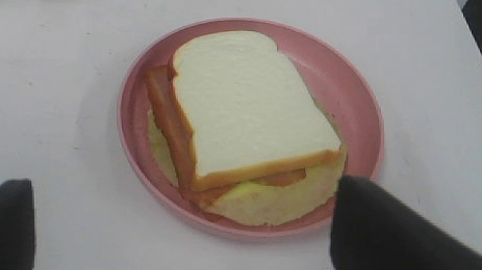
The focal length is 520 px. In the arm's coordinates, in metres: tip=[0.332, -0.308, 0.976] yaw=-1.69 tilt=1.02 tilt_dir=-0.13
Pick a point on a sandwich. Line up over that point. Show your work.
Sandwich: pixel (242, 111)
Spot straight below the gripper: below the image
Error right in the image ≈ 0.054 m
Error up in the image ≈ 0.165 m
Image right, in the arm's axes = (cos(yaw), sin(yaw)) = (cos(-1.69), sin(-1.69)) = (-0.119, -0.993)
Image up, in the arm's axes = (-sin(yaw), cos(yaw)) = (0.993, -0.119)
Move = error right × image right + error up × image up = 0.054 × (-0.119, -0.993) + 0.165 × (0.993, -0.119) = (0.157, -0.073) m
Goal = tip + move = (0.332, -0.308) + (0.157, -0.073) = (0.489, -0.381) m
Distance to move = √(0.157² + (-0.073)²) = 0.173 m
Lined up before moving (within 0.02 m)? 0.173 ≥ 0.02, so no
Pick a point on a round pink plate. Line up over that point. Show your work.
Round pink plate: pixel (361, 111)
Spot straight below the gripper: below the image
Error right in the image ≈ 0.158 m
Error up in the image ≈ 0.189 m
Image right, in the arm's axes = (cos(yaw), sin(yaw)) = (cos(-1.69), sin(-1.69)) = (-0.119, -0.993)
Image up, in the arm's axes = (-sin(yaw), cos(yaw)) = (0.993, -0.119)
Move = error right × image right + error up × image up = 0.158 × (-0.119, -0.993) + 0.189 × (0.993, -0.119) = (0.169, -0.179) m
Goal = tip + move = (0.332, -0.308) + (0.169, -0.179) = (0.501, -0.487) m
Distance to move = √(0.169² + (-0.179)²) = 0.246 m
Lined up before moving (within 0.02 m)? 0.246 ≥ 0.02, so no
